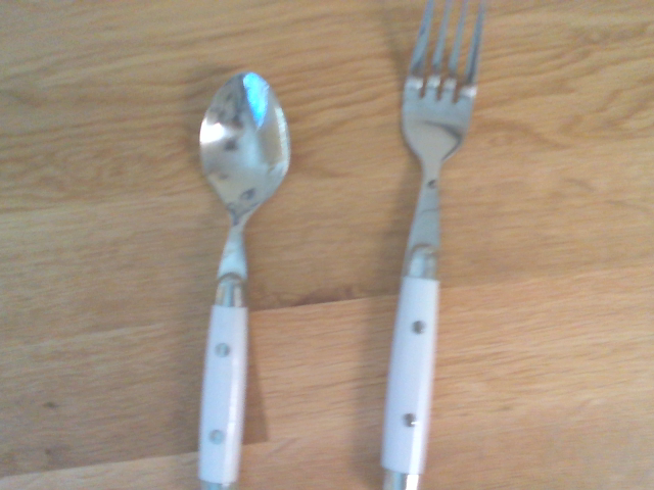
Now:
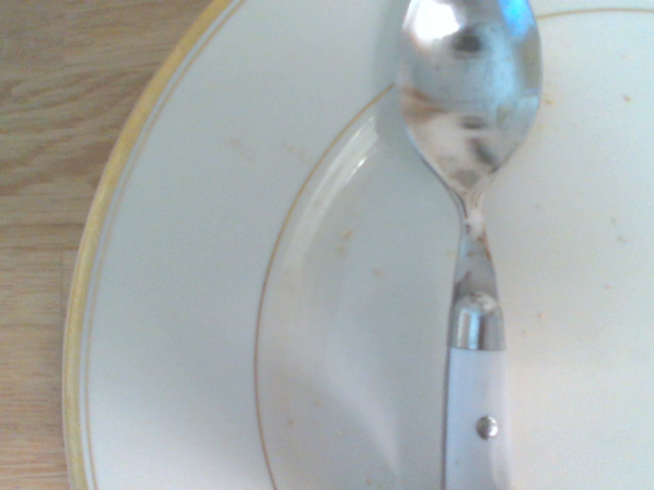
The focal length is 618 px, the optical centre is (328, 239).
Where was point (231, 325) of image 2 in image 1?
out of view
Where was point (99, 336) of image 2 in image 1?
out of view
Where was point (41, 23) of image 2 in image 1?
out of view
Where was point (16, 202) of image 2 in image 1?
out of view
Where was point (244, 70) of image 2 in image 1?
out of view
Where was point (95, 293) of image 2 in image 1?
out of view
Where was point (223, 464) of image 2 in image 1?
out of view
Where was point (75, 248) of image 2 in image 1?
out of view
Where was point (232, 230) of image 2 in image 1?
out of view
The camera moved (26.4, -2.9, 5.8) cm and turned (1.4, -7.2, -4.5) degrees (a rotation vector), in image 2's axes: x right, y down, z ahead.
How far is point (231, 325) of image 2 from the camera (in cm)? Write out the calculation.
In image 1: out of view, so can't triangulate
Depth ≈ 15.5 cm
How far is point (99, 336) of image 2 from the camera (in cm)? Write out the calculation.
In image 1: out of view, so can't triangulate
Depth ≈ 15.0 cm
